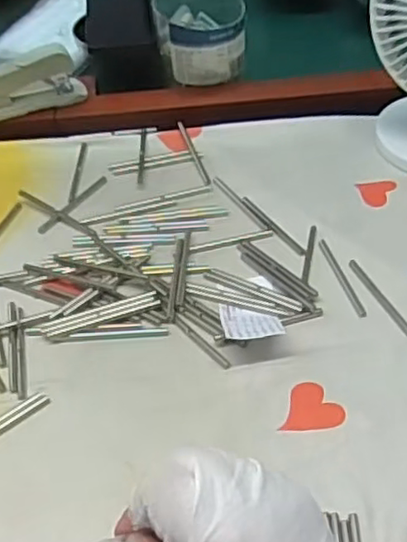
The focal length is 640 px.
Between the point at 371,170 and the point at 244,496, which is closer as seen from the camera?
the point at 244,496

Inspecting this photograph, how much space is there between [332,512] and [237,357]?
142 millimetres

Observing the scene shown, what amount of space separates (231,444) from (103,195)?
0.991 ft

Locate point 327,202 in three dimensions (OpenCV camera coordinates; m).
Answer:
(0.118, -0.063, 0.614)

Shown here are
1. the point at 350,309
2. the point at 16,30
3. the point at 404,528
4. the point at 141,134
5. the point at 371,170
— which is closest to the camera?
the point at 404,528

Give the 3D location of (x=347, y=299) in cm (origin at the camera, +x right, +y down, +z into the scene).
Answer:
(12.0, 2.4, 52.8)

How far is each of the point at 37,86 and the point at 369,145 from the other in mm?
351

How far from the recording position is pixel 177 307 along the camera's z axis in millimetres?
528

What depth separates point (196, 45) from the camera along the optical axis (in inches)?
28.07

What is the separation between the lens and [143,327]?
52.4 centimetres

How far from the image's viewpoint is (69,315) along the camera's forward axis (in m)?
0.529

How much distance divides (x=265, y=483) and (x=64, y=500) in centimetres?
20.6

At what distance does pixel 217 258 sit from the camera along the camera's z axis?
0.573 meters

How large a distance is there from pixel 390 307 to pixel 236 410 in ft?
0.526

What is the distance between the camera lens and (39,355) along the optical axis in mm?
508

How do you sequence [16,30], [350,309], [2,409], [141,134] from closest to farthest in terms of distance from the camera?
[2,409]
[350,309]
[141,134]
[16,30]

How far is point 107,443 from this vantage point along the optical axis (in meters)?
0.451

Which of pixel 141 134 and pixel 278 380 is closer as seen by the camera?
pixel 278 380

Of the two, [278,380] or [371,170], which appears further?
[371,170]

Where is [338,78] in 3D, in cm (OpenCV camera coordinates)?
(15.1, -21.0, 74.0)

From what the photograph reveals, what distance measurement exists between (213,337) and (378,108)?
34.0 cm

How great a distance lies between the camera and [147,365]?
49.6 centimetres

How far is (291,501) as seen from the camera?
265 mm
